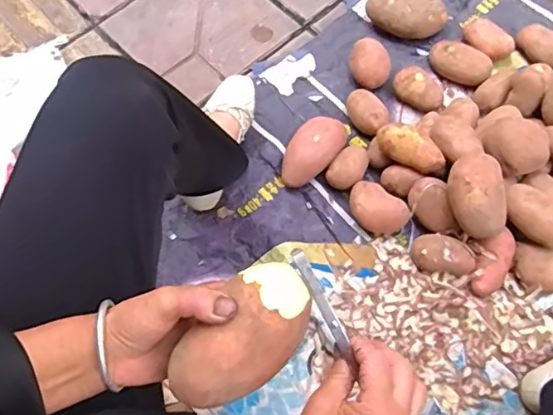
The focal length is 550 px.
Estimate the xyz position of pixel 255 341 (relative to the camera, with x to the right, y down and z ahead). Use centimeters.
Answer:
(-1.5, 9.4, 38.7)

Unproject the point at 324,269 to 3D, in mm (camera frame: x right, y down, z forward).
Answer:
(77, 99, 879)

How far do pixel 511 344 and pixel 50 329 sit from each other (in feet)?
2.180

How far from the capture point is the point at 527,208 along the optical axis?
2.640ft

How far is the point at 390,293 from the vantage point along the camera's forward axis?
0.852 metres

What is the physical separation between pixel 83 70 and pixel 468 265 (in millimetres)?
604

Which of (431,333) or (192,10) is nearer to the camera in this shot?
(431,333)

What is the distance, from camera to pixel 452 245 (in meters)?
0.831

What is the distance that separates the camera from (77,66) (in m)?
0.507

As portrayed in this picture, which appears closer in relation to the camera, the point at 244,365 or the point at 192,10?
the point at 244,365

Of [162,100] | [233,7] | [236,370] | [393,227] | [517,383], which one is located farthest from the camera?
[233,7]

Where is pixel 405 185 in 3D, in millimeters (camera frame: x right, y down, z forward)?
(209, -36, 888)

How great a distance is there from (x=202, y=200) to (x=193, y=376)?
20.04 inches

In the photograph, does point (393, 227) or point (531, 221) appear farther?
point (393, 227)

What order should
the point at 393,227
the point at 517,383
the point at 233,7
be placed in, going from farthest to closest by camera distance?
the point at 233,7 > the point at 393,227 > the point at 517,383

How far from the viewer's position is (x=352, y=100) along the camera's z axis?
96.0 centimetres

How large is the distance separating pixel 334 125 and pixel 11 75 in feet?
1.846

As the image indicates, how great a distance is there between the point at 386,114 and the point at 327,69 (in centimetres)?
15.9

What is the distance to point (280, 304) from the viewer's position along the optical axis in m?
0.395

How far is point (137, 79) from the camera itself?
19.65 inches

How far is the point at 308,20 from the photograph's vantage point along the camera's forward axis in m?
1.085

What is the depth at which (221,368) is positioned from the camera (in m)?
0.381

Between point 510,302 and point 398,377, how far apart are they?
494 millimetres
